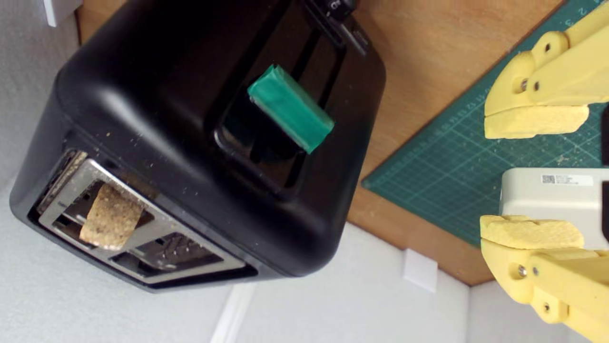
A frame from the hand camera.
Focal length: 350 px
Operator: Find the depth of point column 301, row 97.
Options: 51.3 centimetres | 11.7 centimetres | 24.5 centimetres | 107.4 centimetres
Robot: 24.5 centimetres
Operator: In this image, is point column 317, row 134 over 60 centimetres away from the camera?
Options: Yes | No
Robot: No
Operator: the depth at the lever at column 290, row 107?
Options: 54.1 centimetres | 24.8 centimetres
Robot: 24.8 centimetres
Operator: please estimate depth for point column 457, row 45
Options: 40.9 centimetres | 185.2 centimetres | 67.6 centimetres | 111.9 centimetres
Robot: 40.9 centimetres
